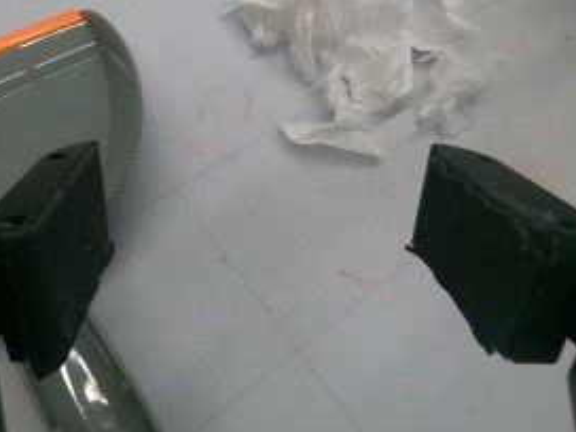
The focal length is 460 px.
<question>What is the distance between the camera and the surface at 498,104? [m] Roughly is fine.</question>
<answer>0.26 m</answer>
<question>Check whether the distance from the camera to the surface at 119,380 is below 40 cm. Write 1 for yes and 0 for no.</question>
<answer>1</answer>
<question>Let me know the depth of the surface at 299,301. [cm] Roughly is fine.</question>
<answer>20 cm</answer>
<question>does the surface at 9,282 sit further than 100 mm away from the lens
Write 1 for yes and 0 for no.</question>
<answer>0</answer>
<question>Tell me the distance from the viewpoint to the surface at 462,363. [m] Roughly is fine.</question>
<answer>0.20 m</answer>
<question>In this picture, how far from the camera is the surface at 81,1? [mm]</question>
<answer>254 mm</answer>
